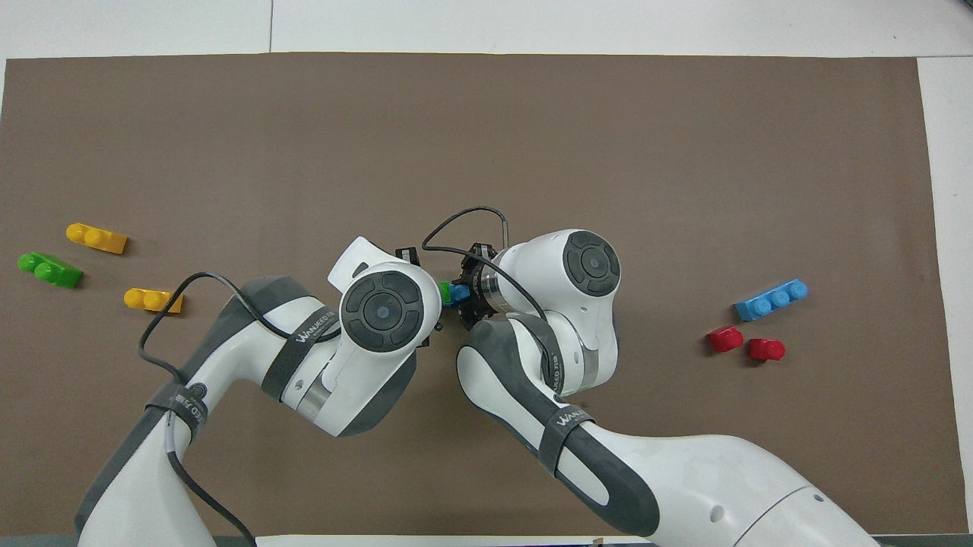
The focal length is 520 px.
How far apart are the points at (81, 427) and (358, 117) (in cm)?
66.8
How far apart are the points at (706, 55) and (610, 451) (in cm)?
76.3
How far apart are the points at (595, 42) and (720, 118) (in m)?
0.25
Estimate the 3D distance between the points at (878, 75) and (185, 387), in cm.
111.7
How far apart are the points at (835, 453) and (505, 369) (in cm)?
66.0
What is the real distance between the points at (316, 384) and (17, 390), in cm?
71.9
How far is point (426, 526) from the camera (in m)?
0.81
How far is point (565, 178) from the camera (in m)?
0.88
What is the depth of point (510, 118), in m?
0.89
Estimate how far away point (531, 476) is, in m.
0.82
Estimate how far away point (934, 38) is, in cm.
90.5
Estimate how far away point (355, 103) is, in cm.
88.9
